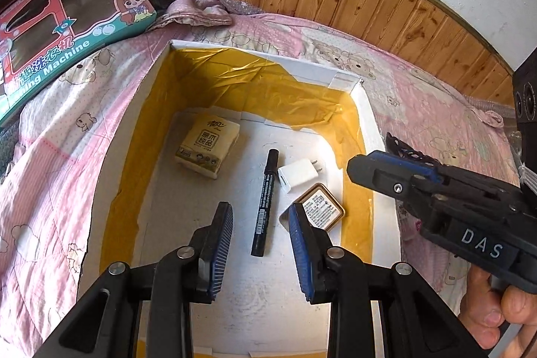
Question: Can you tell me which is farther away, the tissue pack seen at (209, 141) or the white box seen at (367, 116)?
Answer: The tissue pack

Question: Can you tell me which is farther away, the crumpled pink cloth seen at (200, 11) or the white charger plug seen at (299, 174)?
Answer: The crumpled pink cloth

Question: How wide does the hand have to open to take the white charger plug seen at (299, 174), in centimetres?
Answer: Approx. 3.0 cm

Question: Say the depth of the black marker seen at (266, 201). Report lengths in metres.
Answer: Approx. 0.260 m

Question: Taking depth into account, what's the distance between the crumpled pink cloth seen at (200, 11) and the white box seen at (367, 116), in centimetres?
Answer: Approx. 37.1 cm

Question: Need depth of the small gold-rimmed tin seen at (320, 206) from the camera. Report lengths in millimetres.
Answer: Approx. 227 mm

